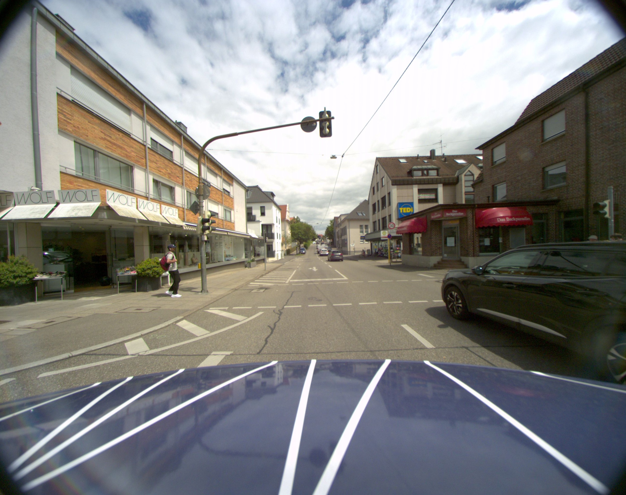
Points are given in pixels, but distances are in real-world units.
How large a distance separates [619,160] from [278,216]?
1457 inches

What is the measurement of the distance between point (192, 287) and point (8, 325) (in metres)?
5.21

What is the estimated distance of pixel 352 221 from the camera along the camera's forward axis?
49.8 meters

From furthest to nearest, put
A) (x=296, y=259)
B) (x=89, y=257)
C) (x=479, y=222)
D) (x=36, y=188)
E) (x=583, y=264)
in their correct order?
1. (x=296, y=259)
2. (x=89, y=257)
3. (x=479, y=222)
4. (x=36, y=188)
5. (x=583, y=264)

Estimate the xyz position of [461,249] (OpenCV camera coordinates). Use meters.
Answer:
(9.49, -0.03, 14.18)

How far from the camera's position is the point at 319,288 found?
9.71m

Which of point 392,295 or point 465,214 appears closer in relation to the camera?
point 392,295

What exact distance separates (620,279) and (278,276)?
1398 cm

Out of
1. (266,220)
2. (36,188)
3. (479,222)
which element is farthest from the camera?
(266,220)

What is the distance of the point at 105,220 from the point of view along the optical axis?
22.0ft

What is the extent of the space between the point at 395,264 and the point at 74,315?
73.0 feet

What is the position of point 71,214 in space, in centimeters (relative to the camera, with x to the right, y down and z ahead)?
(-700, -102, 634)

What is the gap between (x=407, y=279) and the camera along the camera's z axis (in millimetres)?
11703

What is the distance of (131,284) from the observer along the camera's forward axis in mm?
9402

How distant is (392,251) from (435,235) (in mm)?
13608

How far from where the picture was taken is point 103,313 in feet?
19.5

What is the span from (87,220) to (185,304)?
3560mm

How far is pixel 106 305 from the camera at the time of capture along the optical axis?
6.77 metres

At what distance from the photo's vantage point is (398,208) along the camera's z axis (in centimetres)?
2847

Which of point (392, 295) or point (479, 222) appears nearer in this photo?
point (392, 295)

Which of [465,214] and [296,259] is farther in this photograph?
[296,259]

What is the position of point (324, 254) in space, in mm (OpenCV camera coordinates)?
(2141, 988, 46726)

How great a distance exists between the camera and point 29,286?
6.37 metres
